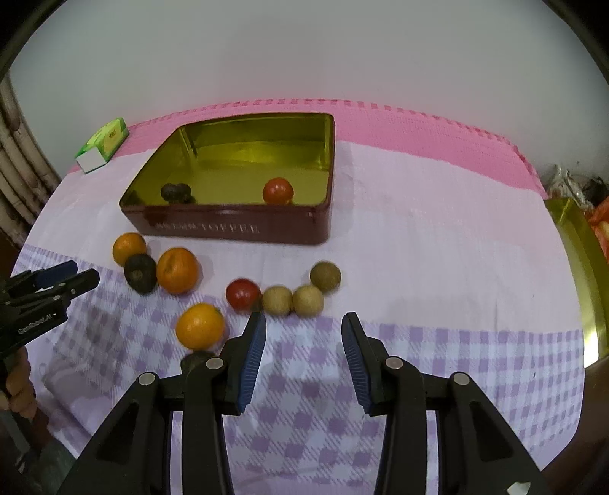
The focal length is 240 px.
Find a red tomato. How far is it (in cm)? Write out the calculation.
Position in the image: (278, 191)
Endpoints: (263, 191), (293, 191)
Span in the image = 293 - 263 = 30 px
Actual span ≈ 3.0 cm
Distance = focal length × actual span / span in the image = 240 × 3.0 / 30 = 24.0 cm
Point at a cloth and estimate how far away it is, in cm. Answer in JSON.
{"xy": [449, 253], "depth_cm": 20.4}
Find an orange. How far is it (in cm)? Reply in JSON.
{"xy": [200, 327], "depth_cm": 15.2}
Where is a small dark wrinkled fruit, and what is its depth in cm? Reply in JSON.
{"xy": [140, 267], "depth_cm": 18.7}
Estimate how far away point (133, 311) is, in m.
0.189
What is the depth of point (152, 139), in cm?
37.2
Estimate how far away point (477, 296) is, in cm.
17.8
